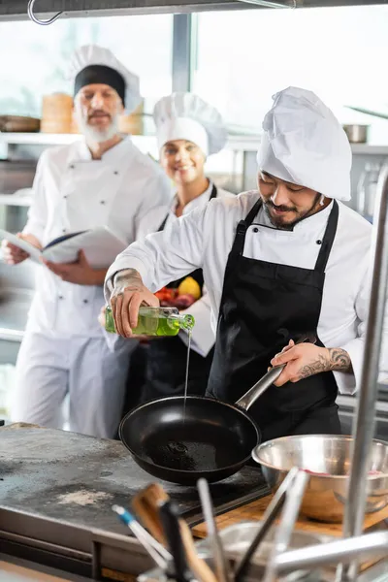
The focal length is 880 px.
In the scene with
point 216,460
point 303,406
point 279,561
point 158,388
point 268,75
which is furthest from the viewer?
point 268,75

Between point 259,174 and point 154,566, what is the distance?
1.23 meters

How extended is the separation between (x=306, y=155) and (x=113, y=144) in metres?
1.88

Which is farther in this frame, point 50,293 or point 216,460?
point 50,293

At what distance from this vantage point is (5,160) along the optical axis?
16.8ft

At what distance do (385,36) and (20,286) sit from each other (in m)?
2.45

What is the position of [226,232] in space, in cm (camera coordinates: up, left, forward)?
(18, -10, 264)

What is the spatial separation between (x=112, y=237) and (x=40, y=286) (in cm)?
62

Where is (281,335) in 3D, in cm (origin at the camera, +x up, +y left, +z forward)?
(-13, -25, 251)

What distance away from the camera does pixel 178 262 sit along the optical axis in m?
2.69

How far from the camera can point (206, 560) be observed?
49.0 inches

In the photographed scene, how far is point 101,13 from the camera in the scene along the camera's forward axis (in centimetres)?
207

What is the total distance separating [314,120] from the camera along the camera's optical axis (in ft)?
7.68

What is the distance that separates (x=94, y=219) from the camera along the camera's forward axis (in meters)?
3.93

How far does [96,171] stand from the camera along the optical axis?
398 cm

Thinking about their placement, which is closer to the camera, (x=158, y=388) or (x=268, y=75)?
(x=158, y=388)

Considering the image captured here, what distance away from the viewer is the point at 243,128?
4637 millimetres

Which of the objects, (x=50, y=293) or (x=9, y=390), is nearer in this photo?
(x=50, y=293)

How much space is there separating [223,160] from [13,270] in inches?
56.7

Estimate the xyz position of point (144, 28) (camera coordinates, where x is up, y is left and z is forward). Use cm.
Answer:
(144, 27, 485)

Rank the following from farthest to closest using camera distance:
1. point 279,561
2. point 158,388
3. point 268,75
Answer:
point 268,75, point 158,388, point 279,561

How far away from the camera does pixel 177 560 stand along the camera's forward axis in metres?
1.08

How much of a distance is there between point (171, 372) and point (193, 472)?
181cm
